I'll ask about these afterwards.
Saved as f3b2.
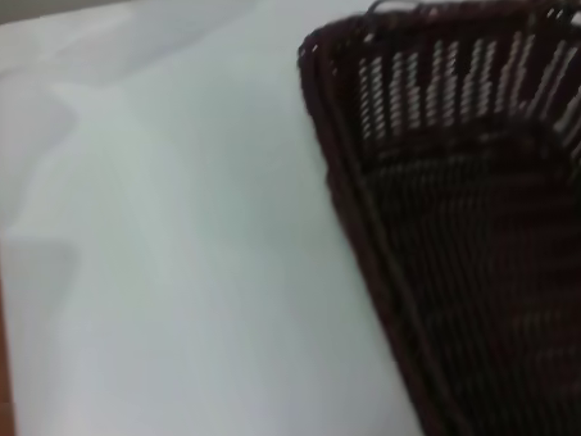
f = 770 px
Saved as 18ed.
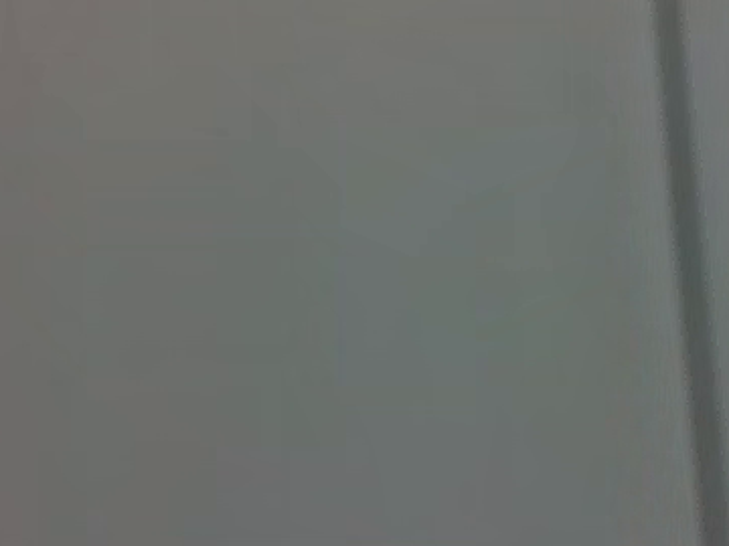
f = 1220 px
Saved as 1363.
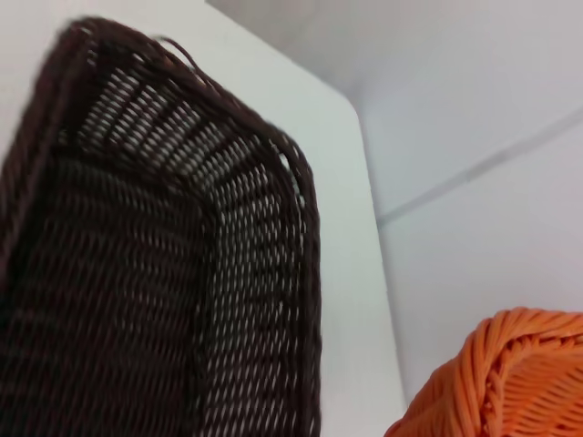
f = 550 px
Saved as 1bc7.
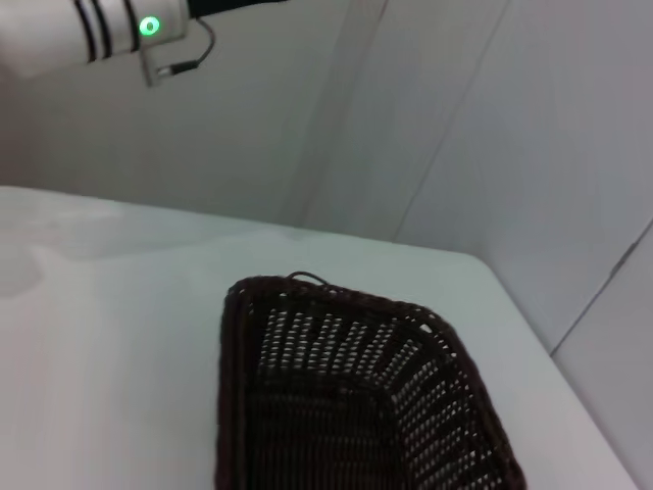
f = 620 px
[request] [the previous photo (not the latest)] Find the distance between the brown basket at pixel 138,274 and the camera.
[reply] Estimated at 38.3 centimetres.
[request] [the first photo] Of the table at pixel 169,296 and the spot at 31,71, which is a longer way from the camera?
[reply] That's the spot at 31,71.
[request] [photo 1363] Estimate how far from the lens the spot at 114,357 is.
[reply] 34.7 centimetres or so.
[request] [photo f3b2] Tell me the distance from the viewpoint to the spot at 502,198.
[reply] It's 48.0 centimetres away.
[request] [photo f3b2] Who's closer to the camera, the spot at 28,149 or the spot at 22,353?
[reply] Closer: the spot at 22,353
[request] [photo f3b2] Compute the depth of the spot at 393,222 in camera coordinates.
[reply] About 46.5 centimetres from the camera.
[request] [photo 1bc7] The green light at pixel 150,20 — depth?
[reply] It's about 47.5 centimetres away.
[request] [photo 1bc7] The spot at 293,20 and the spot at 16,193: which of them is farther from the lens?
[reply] I think the spot at 293,20.
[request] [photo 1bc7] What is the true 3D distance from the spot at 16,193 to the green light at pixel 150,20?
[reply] About 24.5 centimetres apart.
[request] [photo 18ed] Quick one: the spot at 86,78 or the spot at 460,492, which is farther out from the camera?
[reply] The spot at 86,78 is the more distant one.
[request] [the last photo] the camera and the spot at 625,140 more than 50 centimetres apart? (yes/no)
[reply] Yes.
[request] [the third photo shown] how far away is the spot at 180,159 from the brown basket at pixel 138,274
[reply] My estimate is 9.6 centimetres.
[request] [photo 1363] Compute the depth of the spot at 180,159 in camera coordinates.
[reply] That's 42.4 centimetres.
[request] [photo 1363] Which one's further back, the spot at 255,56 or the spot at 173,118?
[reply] The more distant is the spot at 255,56.
